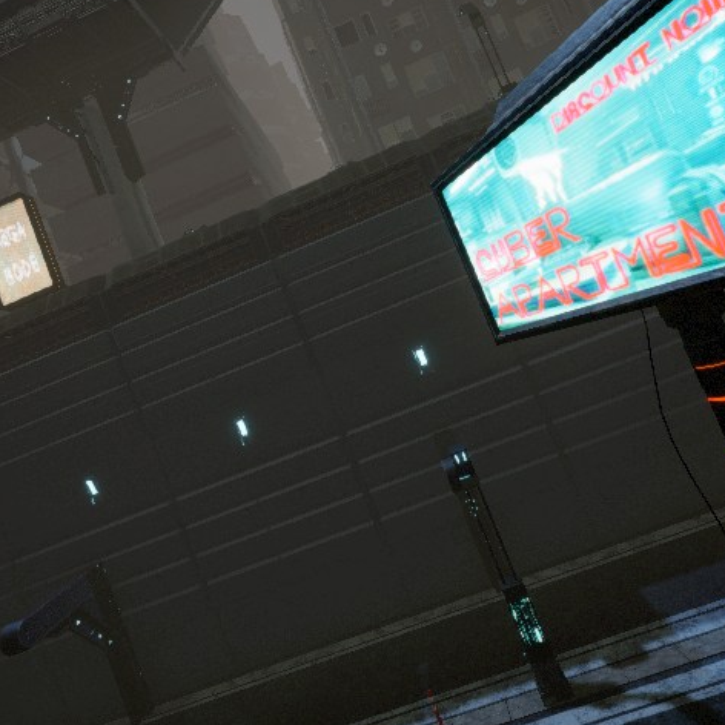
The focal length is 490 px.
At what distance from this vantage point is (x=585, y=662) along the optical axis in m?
11.5

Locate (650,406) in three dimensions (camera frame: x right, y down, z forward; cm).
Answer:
(851, 123, 1485)

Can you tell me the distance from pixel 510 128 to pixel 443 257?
1195 cm

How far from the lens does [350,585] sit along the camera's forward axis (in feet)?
53.0

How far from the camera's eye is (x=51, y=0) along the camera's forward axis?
16.2 m

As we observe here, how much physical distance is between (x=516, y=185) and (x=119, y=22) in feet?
69.1

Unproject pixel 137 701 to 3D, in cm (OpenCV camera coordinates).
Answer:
(-708, 1054, 1631)

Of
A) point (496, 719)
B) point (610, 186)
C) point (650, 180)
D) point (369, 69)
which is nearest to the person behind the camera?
point (650, 180)

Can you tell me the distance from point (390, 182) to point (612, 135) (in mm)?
13661

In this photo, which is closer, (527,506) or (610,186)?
(610,186)

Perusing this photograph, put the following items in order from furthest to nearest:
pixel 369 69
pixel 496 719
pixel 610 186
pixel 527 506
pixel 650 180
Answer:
pixel 369 69
pixel 527 506
pixel 496 719
pixel 610 186
pixel 650 180

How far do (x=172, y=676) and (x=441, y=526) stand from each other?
396 inches

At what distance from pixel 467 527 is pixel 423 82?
74.4 ft

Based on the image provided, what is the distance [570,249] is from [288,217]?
45.0 feet

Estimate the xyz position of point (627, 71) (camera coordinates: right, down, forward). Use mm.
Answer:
(1431, -1578, 2551)

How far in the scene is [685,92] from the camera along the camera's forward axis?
2372 mm

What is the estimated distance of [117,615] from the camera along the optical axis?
1635 centimetres

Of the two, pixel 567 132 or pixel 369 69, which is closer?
pixel 567 132

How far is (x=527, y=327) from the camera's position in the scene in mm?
3863

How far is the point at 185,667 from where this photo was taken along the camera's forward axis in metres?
16.8

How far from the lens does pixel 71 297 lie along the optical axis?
1676 cm

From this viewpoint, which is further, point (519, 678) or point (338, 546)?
point (338, 546)

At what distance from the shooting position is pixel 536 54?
25.0 metres
